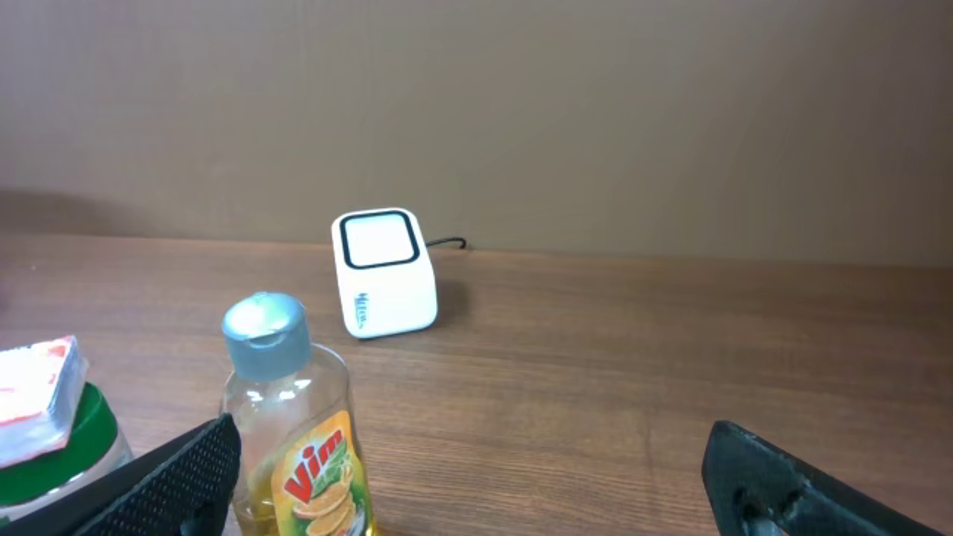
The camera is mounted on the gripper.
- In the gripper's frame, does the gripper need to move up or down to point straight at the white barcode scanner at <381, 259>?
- down
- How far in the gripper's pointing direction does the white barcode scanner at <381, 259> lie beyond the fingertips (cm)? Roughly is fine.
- 35 cm
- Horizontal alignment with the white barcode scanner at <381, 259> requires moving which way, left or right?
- left
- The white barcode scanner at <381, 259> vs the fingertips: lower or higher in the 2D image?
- higher
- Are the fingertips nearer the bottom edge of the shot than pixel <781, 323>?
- yes
